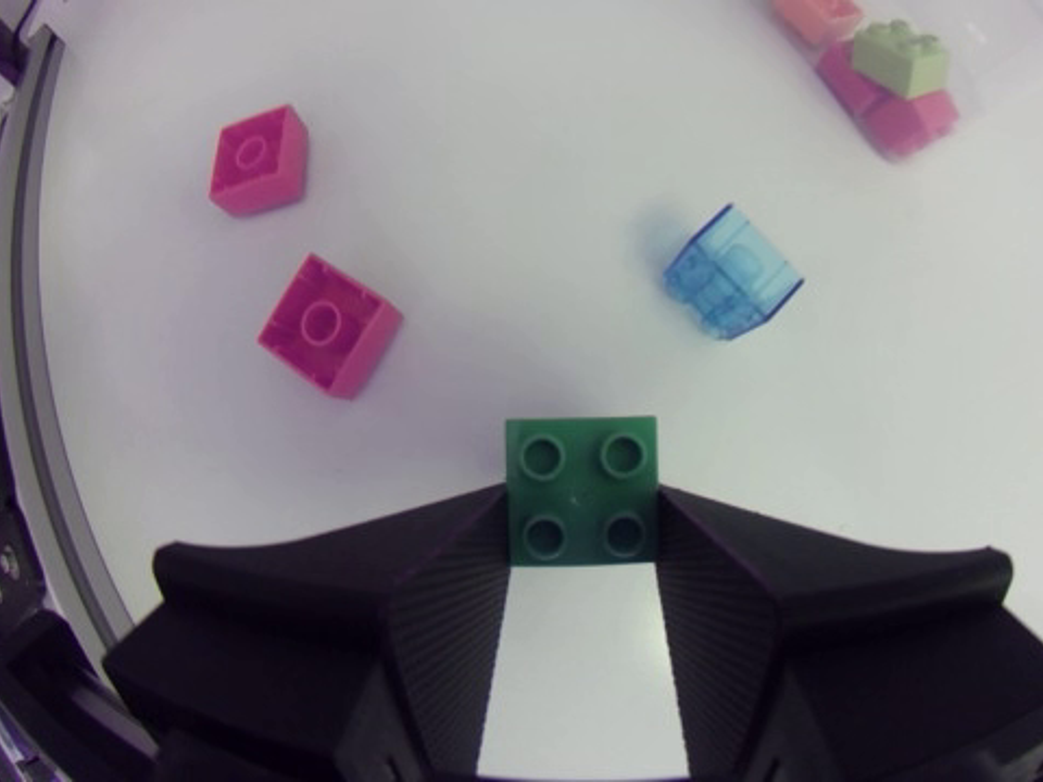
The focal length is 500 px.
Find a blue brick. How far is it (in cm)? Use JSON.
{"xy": [735, 274], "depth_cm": 13.0}
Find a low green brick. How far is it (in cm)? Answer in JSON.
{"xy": [583, 489], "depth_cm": 9.9}
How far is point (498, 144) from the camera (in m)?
0.16
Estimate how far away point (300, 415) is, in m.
0.14
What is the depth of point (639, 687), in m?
0.14
